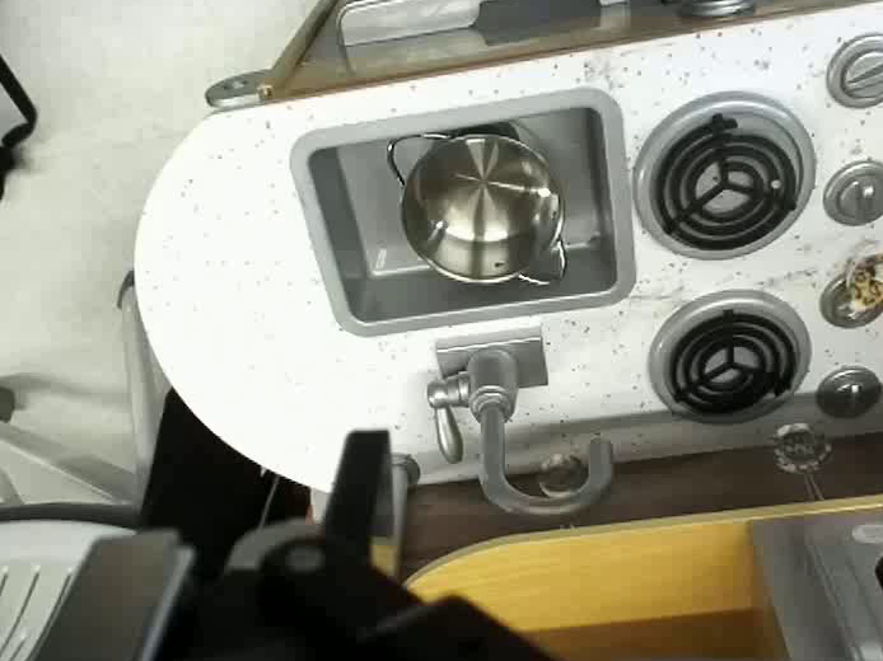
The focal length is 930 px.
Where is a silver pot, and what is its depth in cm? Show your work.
Pixel: (480, 214)
Edge pixels: (401, 217), (562, 201)
Span in the image = sqrt((562 - 401)**2 + (217 - 201)**2) = 162 px
True span ~ 13.1 cm
Distance from the camera = focal length * true span / span in the image = 930 * 13.1 / 162 = 75.2 cm
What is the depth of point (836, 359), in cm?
79.8
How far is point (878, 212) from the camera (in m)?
0.723
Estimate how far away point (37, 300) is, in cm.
135.5
